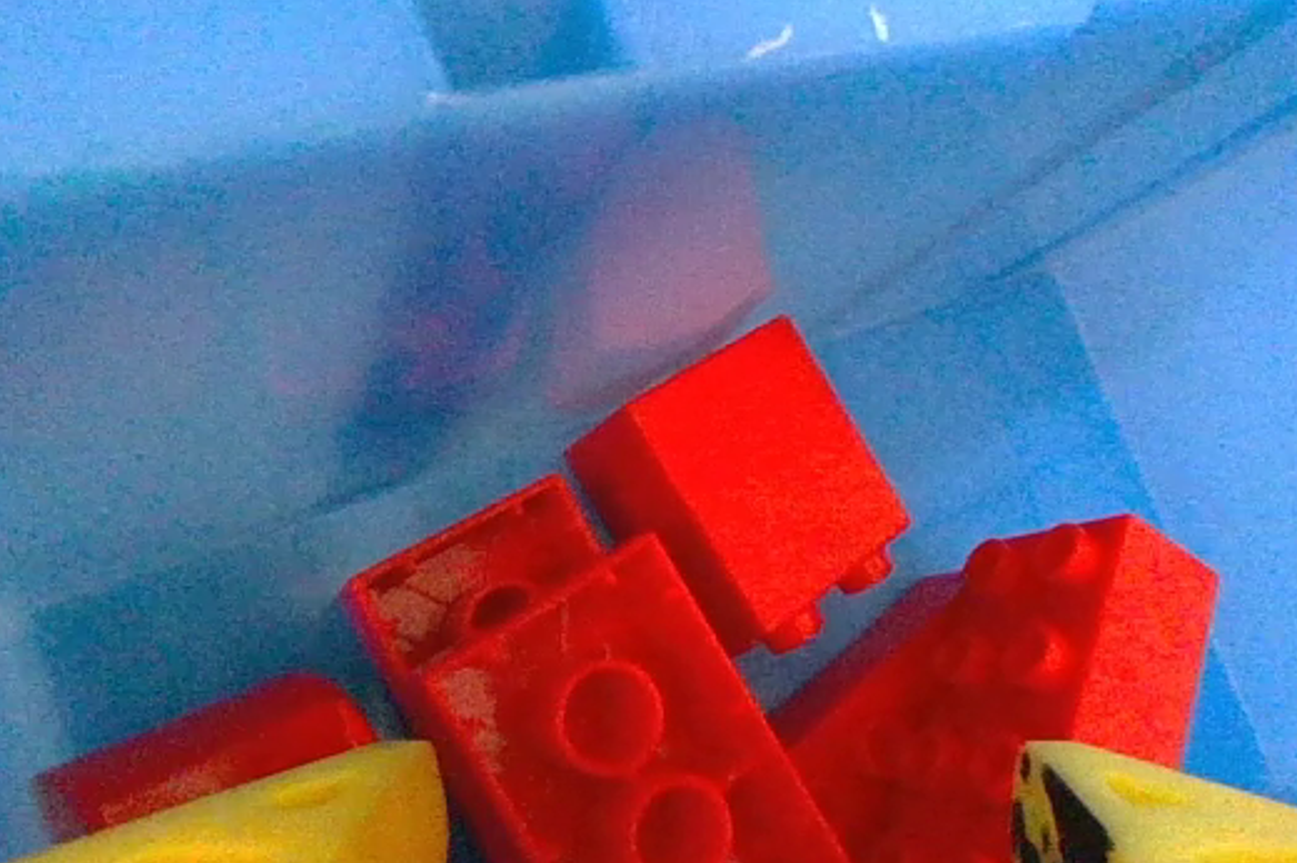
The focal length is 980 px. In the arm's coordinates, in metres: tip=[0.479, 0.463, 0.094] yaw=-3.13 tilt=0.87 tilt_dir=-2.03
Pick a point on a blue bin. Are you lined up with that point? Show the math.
Blue bin: at (889, 106)
Where the gripper would land if lowered straight down: (693, 792)
Error right in the picture ≈ 0.000 m
Error up in the picture ≈ 0.057 m
Picture right, in the arm's axes = (cos(yaw), sin(yaw)) = (cos(-3.13), sin(-3.13)) = (-1.000, -0.012)
Picture up, in the arm's axes = (-sin(yaw), cos(yaw)) = (0.012, -1.000)
Move = error right * picture right + error up * picture up = 0.000 * (-1.000, -0.012) + 0.057 * (0.012, -1.000) = (0.001, -0.057) m
Target = tip + move = (0.479, 0.463) + (0.001, -0.057) = (0.480, 0.406) m
Distance to move = sqrt(0.001^2 + (-0.057)^2) = 0.057 m
Lined up (within 0.02 m)? 0.057 >= 0.02, so no
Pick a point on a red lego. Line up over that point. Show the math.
Red lego: at (739, 460)
Where the gripper would land if lowered straight down: (693, 792)
Error right in the picture ≈ 0.018 m
Error up in the picture ≈ 0.043 m
Picture right, in the arm's axes = (cos(yaw), sin(yaw)) = (cos(-3.13), sin(-3.13)) = (-1.000, -0.012)
Picture up, in the arm's axes = (-sin(yaw), cos(yaw)) = (0.012, -1.000)
Move = error right * picture right + error up * picture up = 0.018 * (-1.000, -0.012) + 0.043 * (0.012, -1.000) = (-0.017, -0.043) m
Target = tip + move = (0.479, 0.463) + (-0.017, -0.043) = (0.462, 0.420) m
Distance to move = sqrt((-0.017)^2 + (-0.043)^2) = 0.046 m
Already lined up (within 0.02 m)? 0.046 >= 0.02, so no
